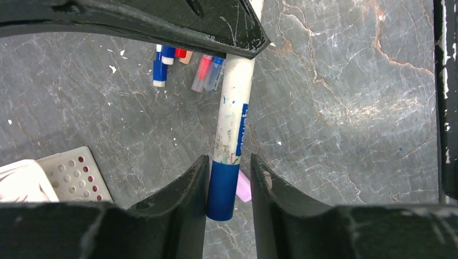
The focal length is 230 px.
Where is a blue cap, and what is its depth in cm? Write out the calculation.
Location: (224, 172)
Endpoints: (218, 220), (226, 164)
Span in pixels = √((226 - 218)² + (220 - 164)²) = 57 px
Real span ≈ 3.0 cm
Distance = focal length × real span / span in pixels = 230 × 3.0 / 57 = 12.1 cm
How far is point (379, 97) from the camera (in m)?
0.242
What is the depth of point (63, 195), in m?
0.270
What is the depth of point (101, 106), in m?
0.311
